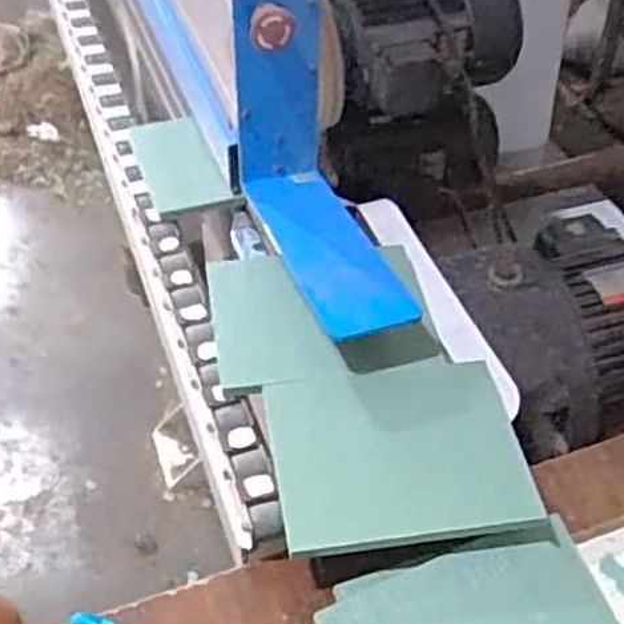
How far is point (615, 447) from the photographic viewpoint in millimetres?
740

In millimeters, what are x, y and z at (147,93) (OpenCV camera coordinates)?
(-272, -358, 1452)

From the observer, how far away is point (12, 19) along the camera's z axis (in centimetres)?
271.1

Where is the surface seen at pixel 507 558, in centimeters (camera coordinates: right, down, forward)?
(14.6, 18.3, 64.0)

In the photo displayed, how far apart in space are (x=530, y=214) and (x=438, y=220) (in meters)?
0.15

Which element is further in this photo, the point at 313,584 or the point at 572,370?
the point at 572,370

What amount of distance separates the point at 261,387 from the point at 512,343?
0.26 metres

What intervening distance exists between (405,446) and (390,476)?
0.113 feet

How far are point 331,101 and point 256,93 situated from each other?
0.473 ft

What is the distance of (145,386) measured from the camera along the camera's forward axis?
1842mm

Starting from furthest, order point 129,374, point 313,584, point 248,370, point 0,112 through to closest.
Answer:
point 0,112 > point 129,374 > point 248,370 > point 313,584

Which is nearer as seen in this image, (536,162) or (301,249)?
(301,249)

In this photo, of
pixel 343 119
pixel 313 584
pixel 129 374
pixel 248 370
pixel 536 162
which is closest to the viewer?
pixel 313 584

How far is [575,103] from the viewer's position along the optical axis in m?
2.67

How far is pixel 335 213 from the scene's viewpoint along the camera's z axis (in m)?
0.83

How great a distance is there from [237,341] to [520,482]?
271 millimetres

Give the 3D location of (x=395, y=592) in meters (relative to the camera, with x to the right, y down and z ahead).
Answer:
(0.062, 0.206, 0.628)

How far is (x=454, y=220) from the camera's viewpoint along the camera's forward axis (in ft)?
4.30

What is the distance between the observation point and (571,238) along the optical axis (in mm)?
1069

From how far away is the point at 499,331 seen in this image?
2.728ft

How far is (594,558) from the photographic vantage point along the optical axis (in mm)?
679

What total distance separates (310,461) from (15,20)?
243.9cm

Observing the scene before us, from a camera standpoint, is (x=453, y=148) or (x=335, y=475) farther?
(x=453, y=148)
